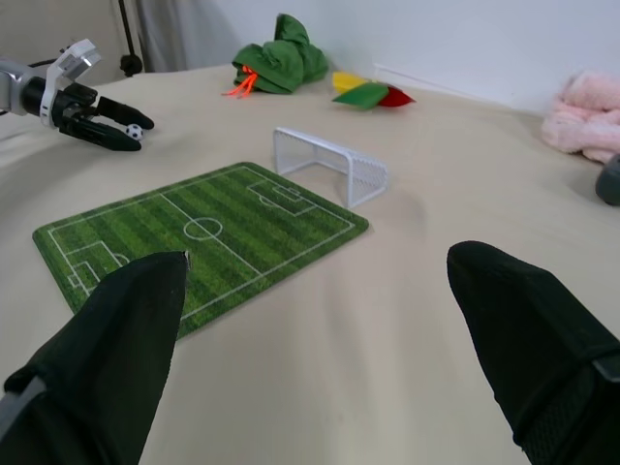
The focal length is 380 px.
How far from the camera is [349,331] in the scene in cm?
24.1

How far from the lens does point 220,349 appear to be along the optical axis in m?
0.230

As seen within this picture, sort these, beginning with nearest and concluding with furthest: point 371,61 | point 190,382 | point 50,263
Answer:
point 190,382
point 50,263
point 371,61

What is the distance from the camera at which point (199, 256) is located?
0.999ft

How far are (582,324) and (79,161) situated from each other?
522mm

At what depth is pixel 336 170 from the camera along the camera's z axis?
44.7 centimetres

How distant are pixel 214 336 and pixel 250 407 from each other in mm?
55

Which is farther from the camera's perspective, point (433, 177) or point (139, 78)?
point (139, 78)

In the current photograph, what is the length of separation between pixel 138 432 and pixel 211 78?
87.7 cm

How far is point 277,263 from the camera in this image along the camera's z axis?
0.297 meters

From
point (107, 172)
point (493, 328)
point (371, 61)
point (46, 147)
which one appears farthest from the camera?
point (371, 61)

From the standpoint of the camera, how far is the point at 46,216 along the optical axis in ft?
1.167

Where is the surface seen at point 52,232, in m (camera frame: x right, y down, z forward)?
(-0.222, 0.002, 0.330)

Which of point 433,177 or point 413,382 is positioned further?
point 433,177

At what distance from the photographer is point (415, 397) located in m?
0.203

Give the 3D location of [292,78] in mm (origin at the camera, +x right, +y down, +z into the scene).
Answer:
(-24, -299, 748)

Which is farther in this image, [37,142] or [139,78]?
[139,78]

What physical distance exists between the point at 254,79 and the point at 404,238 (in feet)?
1.787

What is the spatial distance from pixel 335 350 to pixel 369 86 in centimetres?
53.0

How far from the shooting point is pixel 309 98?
0.716m

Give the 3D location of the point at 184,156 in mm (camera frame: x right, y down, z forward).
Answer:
(-151, -93, 476)

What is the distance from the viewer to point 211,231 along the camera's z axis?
0.335 metres

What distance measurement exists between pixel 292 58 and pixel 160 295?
0.757 meters
